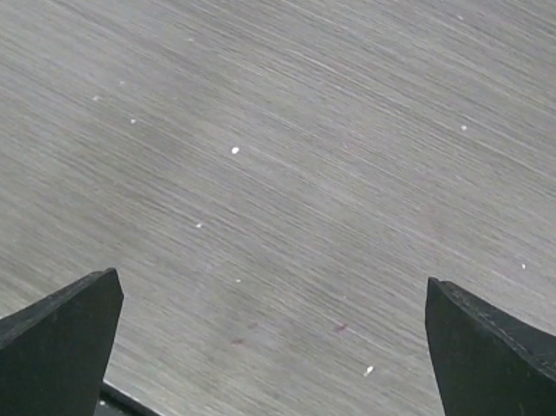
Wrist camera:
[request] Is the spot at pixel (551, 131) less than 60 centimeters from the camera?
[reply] yes
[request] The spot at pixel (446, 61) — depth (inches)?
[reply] It's about 16.9 inches away.
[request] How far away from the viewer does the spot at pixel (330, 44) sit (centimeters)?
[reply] The spot at pixel (330, 44) sits about 43.2 centimeters away.
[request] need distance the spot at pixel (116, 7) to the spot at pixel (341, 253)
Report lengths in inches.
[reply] Close to 10.3 inches.
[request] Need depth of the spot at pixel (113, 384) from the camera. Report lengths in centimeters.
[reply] Its depth is about 37.8 centimeters.
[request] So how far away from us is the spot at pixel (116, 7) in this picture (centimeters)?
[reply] It's 43.7 centimeters away.
